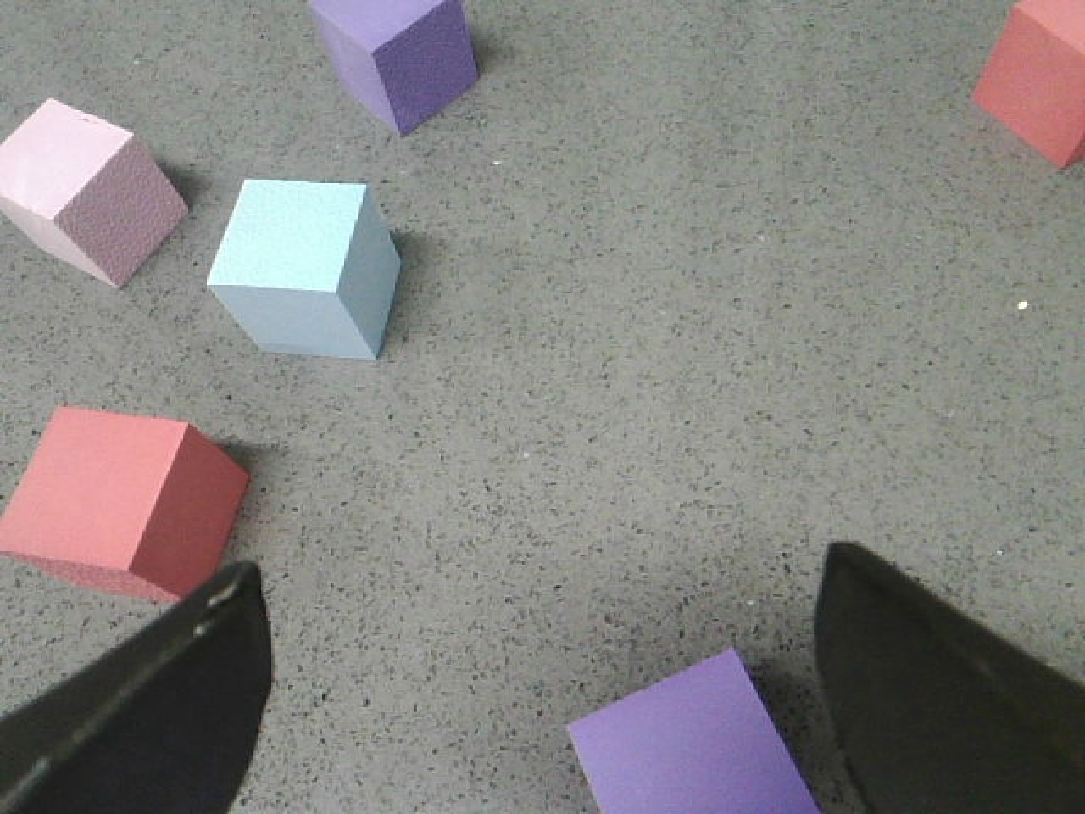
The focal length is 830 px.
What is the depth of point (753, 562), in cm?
34.7
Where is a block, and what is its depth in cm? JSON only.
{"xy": [89, 194], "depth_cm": 40.6}
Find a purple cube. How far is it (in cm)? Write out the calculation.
Pixel: (400, 51)
Endpoints: (334, 66), (475, 66)
Span in the image = 475 − 334 = 141 px
True span ≈ 7.9 cm
Depth = focal length × true span ÷ span in the image = 830 × 7.9 ÷ 141 = 46.5 cm
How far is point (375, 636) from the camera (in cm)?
34.8
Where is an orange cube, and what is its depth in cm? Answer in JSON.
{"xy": [1029, 85], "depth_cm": 41.2}
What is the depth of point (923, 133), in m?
0.442
